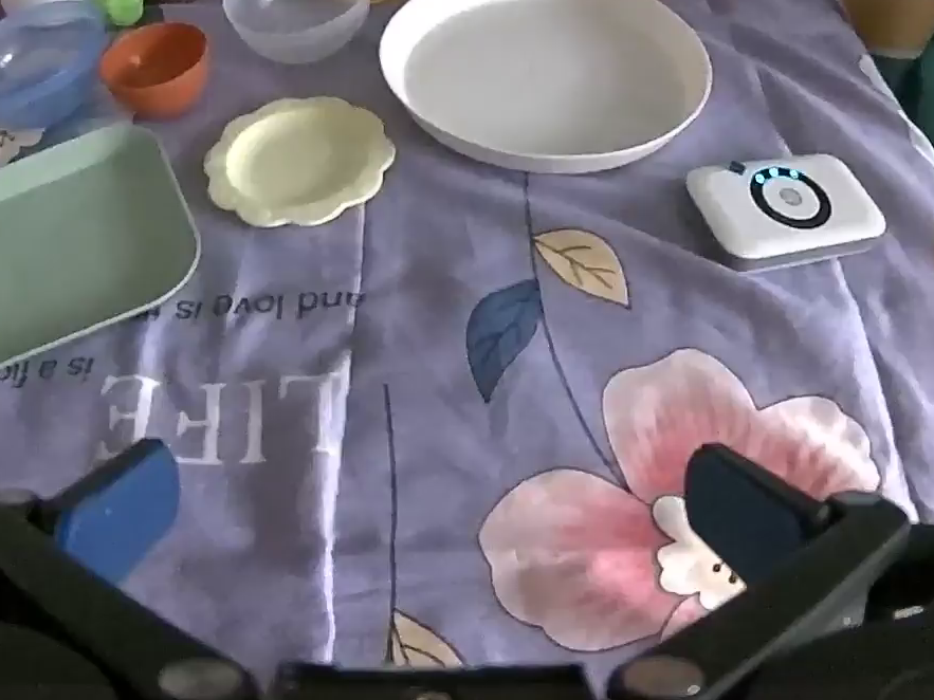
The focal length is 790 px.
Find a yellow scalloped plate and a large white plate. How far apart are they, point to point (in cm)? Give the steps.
Yellow scalloped plate: at (296, 159), depth ≈ 41.0 cm
Large white plate: at (561, 73), depth ≈ 44.8 cm
Gap in the image plane ≈ 15.8 cm
Depth gap = 44.8 - 41.0 = 3.8 cm
Distance = √(gap in the image plane² + depth gap²) = √(15.8² + 3.8²) = 16.3 cm
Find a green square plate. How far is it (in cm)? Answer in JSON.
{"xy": [79, 235], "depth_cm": 37.8}
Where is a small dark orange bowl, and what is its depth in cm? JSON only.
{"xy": [156, 68], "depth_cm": 44.9}
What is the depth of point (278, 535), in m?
0.274
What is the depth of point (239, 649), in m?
0.243
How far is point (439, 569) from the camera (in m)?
0.264
